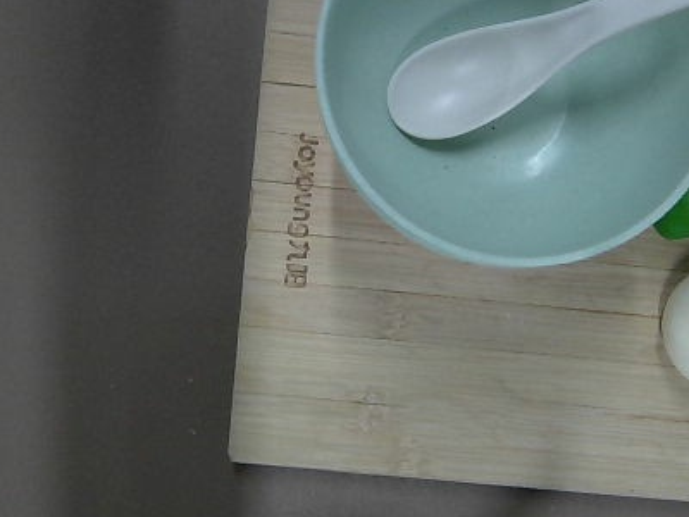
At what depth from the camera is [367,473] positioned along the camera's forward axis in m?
0.37

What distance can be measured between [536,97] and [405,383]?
14.3cm

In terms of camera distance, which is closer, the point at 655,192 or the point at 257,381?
the point at 655,192

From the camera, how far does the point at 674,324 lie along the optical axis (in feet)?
1.13

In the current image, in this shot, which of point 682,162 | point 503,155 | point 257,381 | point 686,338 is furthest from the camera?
point 257,381

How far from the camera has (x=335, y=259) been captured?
0.36 m

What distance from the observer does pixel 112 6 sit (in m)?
0.38

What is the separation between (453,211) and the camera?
28.8 cm

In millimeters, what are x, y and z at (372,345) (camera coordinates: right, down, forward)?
(13, 40, 368)

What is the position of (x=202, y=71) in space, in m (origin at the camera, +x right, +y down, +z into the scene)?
(-0.067, -0.088, 0.375)

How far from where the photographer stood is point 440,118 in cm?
29.6

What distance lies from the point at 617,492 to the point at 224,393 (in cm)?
19.0

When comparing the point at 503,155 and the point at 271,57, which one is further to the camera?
the point at 271,57

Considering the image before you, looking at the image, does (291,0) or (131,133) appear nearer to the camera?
(291,0)

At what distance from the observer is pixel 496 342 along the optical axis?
365mm

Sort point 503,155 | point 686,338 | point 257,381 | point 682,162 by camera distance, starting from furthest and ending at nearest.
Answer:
point 257,381, point 686,338, point 503,155, point 682,162

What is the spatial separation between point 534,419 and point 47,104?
0.27 metres

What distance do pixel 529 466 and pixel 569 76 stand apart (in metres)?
0.18

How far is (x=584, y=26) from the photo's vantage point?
265 millimetres

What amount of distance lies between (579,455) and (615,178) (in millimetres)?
149

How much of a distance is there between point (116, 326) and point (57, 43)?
0.14m

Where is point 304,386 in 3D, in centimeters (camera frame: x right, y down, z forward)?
(-1.8, 5.9, 37.1)

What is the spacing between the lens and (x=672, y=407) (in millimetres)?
365
